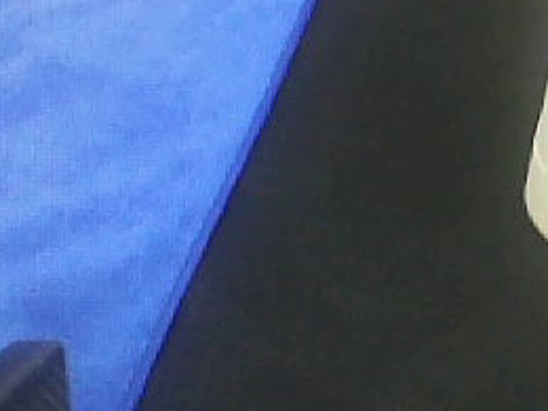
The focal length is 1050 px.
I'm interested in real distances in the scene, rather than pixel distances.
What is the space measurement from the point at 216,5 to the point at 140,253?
6.37 inches

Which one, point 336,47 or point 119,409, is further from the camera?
point 336,47

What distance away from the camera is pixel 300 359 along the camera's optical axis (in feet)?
1.389

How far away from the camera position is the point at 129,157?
0.484 metres

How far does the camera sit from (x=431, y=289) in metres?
0.446

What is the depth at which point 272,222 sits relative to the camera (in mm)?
465

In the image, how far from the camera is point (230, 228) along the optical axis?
0.462 meters

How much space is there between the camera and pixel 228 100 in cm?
50.9

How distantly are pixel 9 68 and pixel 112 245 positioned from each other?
11.8cm

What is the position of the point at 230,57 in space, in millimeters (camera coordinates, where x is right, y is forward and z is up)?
(-22, 527, 74)

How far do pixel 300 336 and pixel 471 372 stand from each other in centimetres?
7.0

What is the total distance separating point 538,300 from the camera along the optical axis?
44.5 cm

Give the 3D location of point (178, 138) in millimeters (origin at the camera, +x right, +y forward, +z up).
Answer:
(-44, 492, 31)

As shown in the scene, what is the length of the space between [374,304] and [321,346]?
3.0 centimetres

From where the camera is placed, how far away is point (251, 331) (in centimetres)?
43.1

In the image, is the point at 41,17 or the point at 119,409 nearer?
the point at 119,409

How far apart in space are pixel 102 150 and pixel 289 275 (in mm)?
107

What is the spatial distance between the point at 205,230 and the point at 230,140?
0.054 meters

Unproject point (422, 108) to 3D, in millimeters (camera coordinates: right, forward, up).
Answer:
(73, 512, 48)

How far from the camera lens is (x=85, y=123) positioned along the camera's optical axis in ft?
1.627
